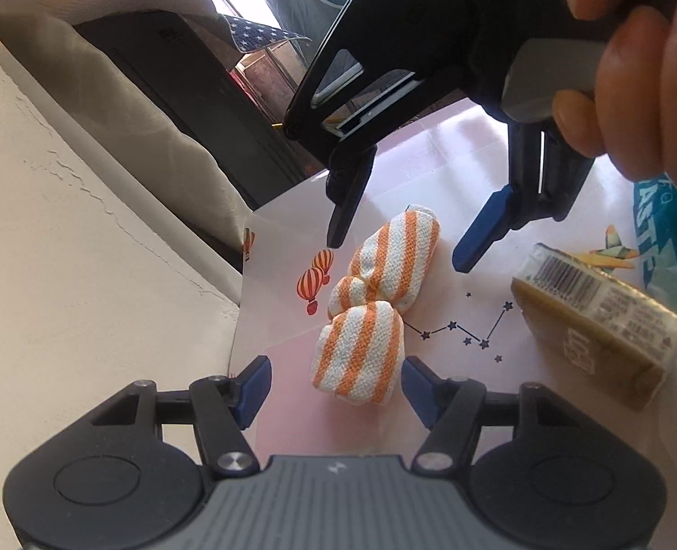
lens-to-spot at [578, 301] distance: 9.5 cm
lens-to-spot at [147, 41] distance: 37.9 cm
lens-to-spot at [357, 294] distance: 19.0 cm
